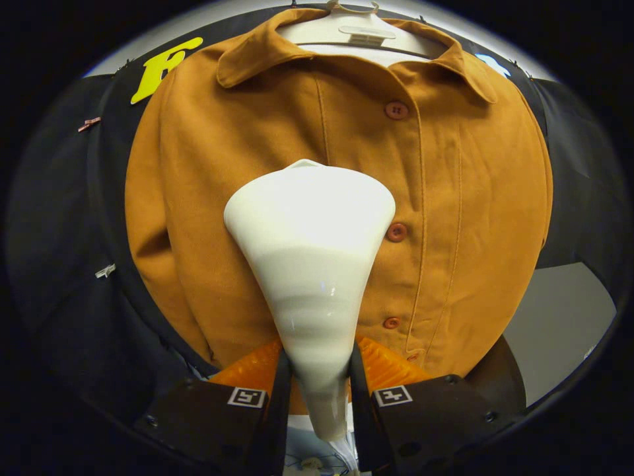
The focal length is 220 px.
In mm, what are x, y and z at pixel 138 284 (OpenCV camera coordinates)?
(-729, 205, 635)

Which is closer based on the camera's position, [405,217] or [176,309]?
[405,217]

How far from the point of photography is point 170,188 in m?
0.13

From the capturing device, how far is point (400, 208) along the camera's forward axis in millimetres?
131

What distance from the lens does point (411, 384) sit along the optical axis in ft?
0.20

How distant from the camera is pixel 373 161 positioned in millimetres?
121

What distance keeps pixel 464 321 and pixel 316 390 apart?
170mm

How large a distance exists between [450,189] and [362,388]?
0.15 meters

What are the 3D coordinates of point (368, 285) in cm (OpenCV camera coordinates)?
(3.8, 4.0, 15.3)

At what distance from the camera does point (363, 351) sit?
0.11 meters

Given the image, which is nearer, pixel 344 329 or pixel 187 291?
pixel 344 329

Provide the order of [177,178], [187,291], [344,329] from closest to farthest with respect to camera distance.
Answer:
1. [344,329]
2. [177,178]
3. [187,291]

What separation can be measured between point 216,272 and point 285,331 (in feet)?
0.25

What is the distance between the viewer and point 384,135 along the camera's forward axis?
0.376 ft

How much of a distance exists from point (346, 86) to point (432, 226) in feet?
0.40

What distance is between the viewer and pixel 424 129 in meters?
0.11

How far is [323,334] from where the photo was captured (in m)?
0.10

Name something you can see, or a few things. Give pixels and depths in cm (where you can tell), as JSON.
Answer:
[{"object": "hanging shirt", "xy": [461, 198], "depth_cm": 12.9}, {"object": "garment steamer", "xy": [309, 264]}, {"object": "buttons", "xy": [396, 232], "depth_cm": 13.7}]
